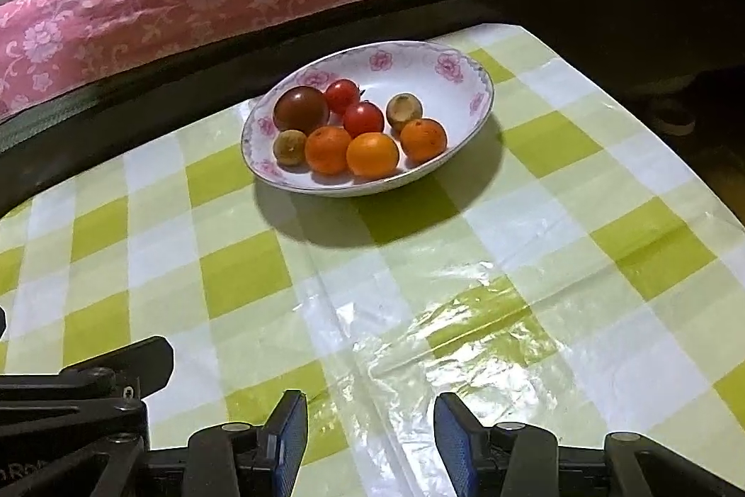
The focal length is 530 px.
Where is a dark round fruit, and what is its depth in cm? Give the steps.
Pixel: (299, 108)
Edge pixels: (276, 125), (323, 96)
Apparent size = √((323 - 276)² + (125 - 96)²) = 55 px
Physical size ≈ 4.1 cm
Distance = focal length · physical size / apparent size = 530 · 4.1 / 55 = 39.5 cm
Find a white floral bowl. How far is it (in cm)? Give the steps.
Pixel: (453, 88)
Edge pixels: (243, 154), (492, 85)
Apparent size = √((492 - 243)² + (154 - 85)²) = 258 px
Physical size ≈ 18.4 cm
Distance = focal length · physical size / apparent size = 530 · 18.4 / 258 = 37.8 cm
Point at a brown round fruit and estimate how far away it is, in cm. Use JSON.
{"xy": [288, 149], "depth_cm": 36.0}
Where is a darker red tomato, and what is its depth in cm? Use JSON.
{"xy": [362, 117], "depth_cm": 35.5}
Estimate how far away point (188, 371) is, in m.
0.288
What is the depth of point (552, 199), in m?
0.312
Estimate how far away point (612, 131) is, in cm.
33.6
